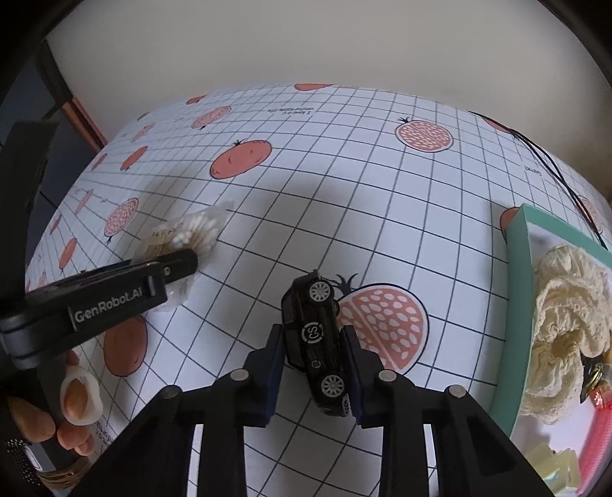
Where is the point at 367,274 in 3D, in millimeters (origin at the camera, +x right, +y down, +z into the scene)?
(35, 3, 143)

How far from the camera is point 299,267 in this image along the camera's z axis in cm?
15.3

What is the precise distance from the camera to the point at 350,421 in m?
0.107

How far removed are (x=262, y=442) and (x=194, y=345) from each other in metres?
0.077

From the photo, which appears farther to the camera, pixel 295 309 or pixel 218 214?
pixel 218 214

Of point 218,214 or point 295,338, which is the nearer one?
point 295,338

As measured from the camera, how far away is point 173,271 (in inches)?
5.01

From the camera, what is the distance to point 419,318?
0.413 ft

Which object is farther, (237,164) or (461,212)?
(237,164)

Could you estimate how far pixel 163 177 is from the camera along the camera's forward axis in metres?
0.240

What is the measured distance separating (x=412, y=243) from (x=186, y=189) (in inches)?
8.74

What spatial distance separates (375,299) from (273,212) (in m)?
0.100

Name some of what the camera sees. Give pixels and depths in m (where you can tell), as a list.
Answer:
- swab bag (191, 233)
- cream lace cloth (567, 317)
- black cable (554, 168)
- teal-rimmed box (516, 291)
- black toy car (317, 337): 0.098 m

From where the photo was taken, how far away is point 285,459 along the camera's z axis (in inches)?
3.98

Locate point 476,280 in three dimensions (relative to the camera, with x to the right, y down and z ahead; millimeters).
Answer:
(110, 7, 128)

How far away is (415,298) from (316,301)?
6.6cm

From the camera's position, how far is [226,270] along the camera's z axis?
162 mm

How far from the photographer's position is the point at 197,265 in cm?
15.4
